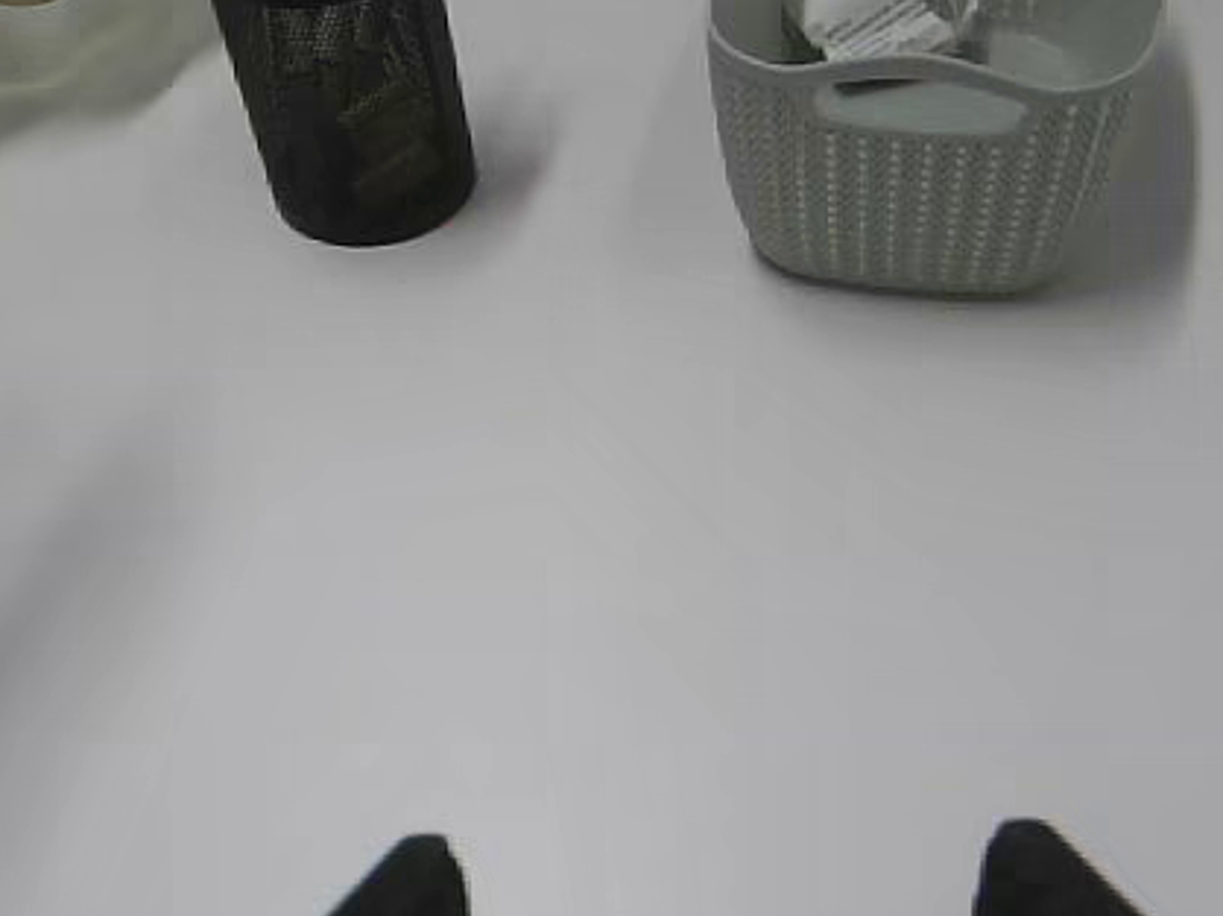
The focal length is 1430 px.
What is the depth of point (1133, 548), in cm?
44.2
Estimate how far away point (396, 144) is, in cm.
52.2
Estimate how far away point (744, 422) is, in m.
0.480
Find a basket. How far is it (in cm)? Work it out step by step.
Position in the image: (952, 182)
Edges: (724, 144), (1113, 144)
Apparent size = 1113 − 724 = 389 px
Physical size ≈ 12.8 cm
Distance from the camera = focal length × physical size ÷ apparent size = 1430 × 12.8 ÷ 389 = 47.1 cm
